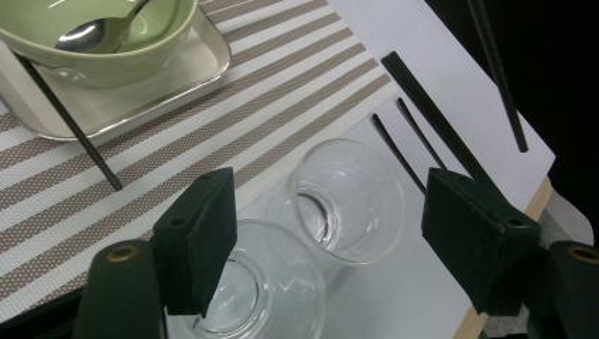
In camera coordinates, the spoon at column 91, row 34 has a depth of 20 centimeters.
In camera coordinates, point column 19, row 157 has a depth of 19 centimeters.
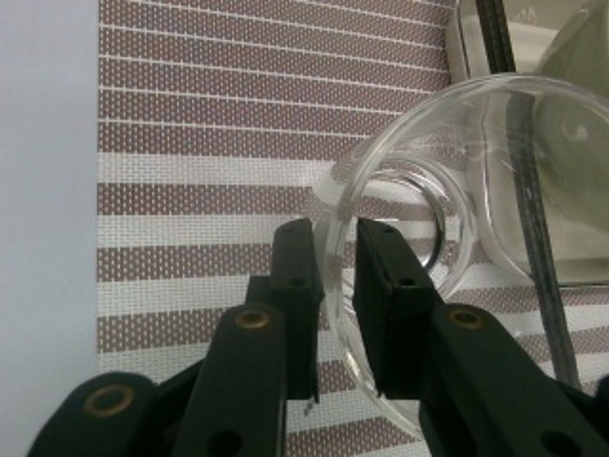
In camera coordinates, point column 497, row 153 has a depth of 18 centimeters.
In camera coordinates, the striped placemat at column 204, row 143 has a depth of 15 centimeters.
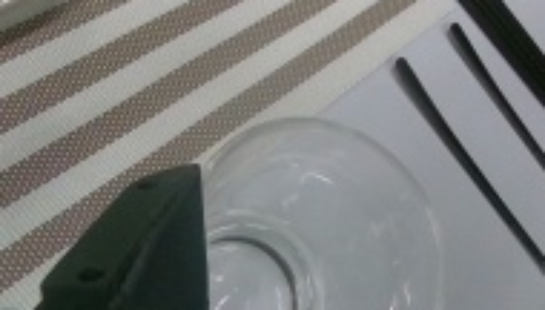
In camera coordinates, point column 21, row 259 has a depth of 21 centimeters.
In camera coordinates, point column 509, row 242 has a depth of 29 centimeters.
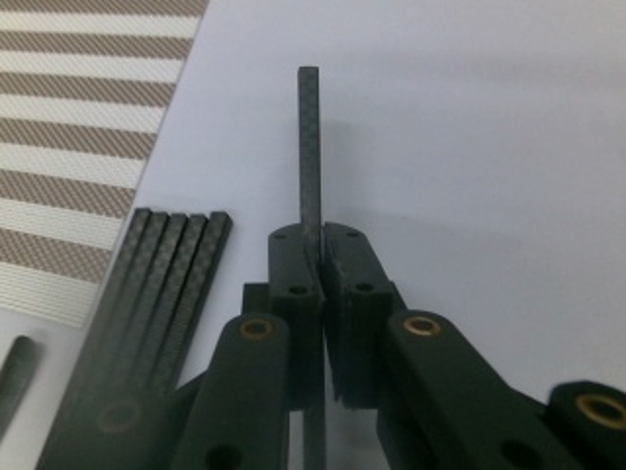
In camera coordinates, point column 466, row 331 has a depth of 12 centimeters.
In camera coordinates, point column 122, row 36 has a depth of 17 centimeters.
